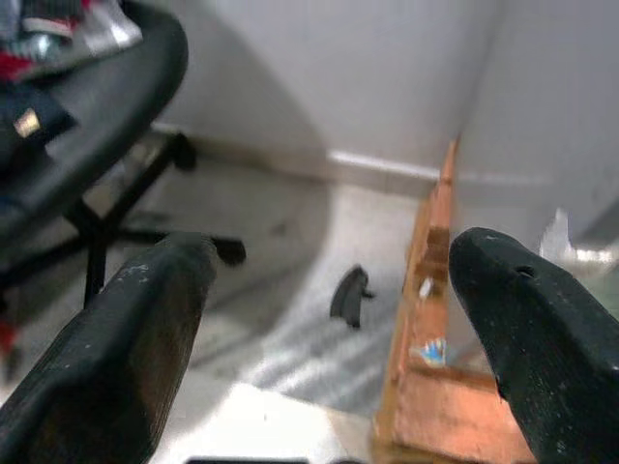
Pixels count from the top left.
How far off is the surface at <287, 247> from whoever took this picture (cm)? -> Roughly 86.9 cm
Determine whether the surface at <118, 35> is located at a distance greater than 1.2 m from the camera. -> No
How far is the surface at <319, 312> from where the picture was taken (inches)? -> Roughly 31.4 in
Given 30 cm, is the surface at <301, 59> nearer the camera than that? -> No
